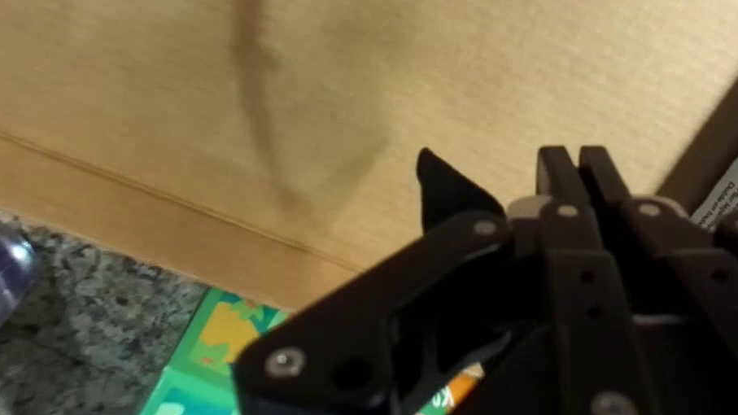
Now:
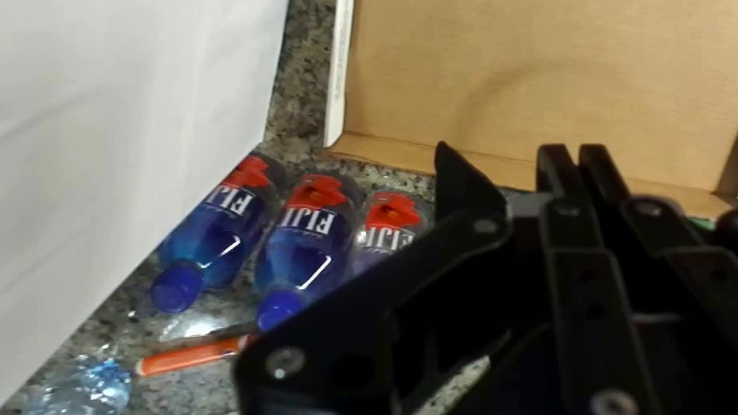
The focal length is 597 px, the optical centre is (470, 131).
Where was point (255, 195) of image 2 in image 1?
out of view
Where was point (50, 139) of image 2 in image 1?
out of view
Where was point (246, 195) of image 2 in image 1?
out of view
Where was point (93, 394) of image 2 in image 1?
out of view
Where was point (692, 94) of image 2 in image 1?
hidden
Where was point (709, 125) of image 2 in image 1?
hidden
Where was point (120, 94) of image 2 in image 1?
out of view
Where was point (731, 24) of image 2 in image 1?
[642, 67]
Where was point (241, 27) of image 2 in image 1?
out of view
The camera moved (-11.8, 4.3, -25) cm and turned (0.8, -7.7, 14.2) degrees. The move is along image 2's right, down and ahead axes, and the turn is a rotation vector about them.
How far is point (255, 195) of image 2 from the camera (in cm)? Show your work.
In image 1: out of view, so can't triangulate
Depth ≈ 50.3 cm
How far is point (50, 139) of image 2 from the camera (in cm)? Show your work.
In image 1: out of view, so can't triangulate
Depth ≈ 24.3 cm
